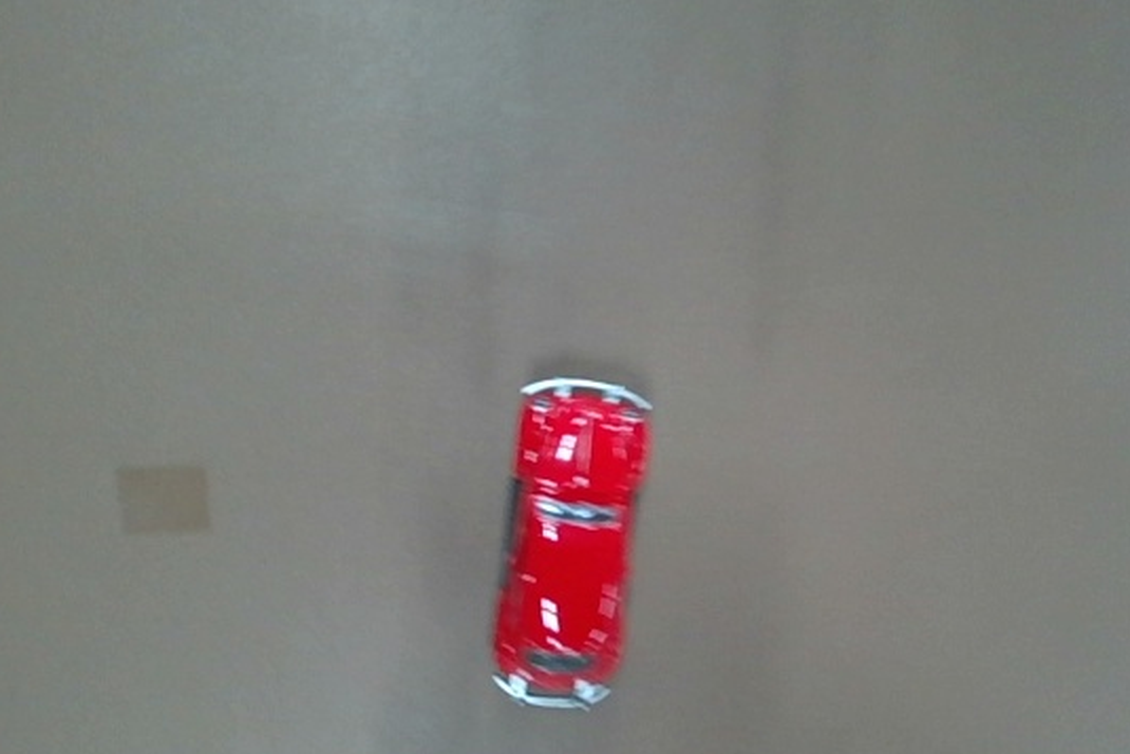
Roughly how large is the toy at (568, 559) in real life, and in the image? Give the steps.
Physical size ≈ 11.6 cm
Edges: (552, 704), (589, 381)
Apparent size = √((589 − 552)² + (704 − 381)²) = 325 px
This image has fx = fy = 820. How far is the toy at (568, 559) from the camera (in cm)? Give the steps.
Distance from the camera = focal length × physical size ÷ apparent size = 820 × 11.6 ÷ 325 = 29.3 cm
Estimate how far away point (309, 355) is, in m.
0.279
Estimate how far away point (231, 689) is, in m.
0.290
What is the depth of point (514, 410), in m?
0.290
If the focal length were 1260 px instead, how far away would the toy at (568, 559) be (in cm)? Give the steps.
Distance from the camera = focal length × physical size ÷ apparent size = 1260 × 11.6 ÷ 325 = 45.0 cm
